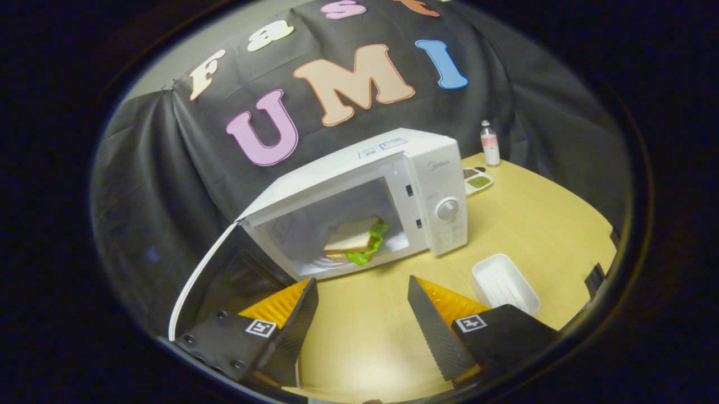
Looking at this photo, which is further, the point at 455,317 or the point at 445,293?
the point at 445,293

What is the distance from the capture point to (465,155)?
2.057 feet

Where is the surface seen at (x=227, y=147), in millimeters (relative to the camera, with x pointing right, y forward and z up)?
(-546, 554, 275)

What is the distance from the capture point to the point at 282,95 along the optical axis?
0.475 metres

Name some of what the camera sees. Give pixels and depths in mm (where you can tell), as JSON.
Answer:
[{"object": "sauce dish", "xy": [476, 181], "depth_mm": 474}, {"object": "wooden table", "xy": [533, 225]}, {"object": "sandwich", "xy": [354, 240]}, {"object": "small bottle", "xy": [490, 143], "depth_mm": 454}, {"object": "white empty tray", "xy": [506, 283]}, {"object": "white microwave", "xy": [427, 185], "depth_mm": 246}]

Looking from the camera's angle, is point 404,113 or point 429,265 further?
point 404,113

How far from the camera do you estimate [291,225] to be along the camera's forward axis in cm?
49.9

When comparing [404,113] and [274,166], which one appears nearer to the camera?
[404,113]

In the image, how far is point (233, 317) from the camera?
0.056m

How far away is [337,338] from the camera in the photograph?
247mm

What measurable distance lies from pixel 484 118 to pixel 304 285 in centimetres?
85.3

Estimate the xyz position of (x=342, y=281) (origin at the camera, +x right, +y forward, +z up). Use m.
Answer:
(-0.039, 0.383, -0.196)

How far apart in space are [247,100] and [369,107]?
18.40 inches

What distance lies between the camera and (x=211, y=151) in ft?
1.798

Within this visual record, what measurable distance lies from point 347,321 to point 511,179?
2.036 feet

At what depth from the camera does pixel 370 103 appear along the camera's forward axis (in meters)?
0.517

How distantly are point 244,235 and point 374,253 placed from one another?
10.96 inches

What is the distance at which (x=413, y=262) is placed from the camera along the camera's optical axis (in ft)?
1.157
